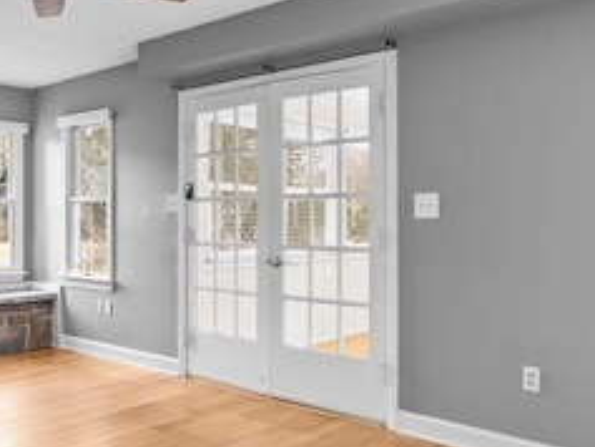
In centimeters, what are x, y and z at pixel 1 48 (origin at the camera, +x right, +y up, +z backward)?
(-220, 129, -486)

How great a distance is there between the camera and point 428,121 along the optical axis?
3856mm

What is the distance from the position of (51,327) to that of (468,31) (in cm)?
437

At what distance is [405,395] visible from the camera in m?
3.93

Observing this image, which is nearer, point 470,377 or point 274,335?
point 470,377

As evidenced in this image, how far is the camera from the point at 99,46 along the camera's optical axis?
4900 mm

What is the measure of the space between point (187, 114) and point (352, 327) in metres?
2.04

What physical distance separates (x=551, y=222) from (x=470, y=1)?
1.12 m

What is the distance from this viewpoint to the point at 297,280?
443cm

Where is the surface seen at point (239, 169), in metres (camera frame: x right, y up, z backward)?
(-0.42, 0.37, -4.75)

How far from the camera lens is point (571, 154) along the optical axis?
341cm

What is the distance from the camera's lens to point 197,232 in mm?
5055

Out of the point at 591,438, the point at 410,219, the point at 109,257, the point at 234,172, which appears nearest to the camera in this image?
the point at 591,438

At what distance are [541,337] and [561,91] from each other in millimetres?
1178

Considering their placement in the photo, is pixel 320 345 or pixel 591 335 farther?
pixel 320 345

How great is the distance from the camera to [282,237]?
176 inches

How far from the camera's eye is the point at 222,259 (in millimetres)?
4903

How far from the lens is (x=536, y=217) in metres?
3.52

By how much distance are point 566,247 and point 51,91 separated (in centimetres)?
472

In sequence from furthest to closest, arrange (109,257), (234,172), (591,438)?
(109,257)
(234,172)
(591,438)

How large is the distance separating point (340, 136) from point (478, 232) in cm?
102

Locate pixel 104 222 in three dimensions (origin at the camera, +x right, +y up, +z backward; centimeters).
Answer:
(-171, 1, -588)

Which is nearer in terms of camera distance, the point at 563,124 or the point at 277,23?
the point at 563,124
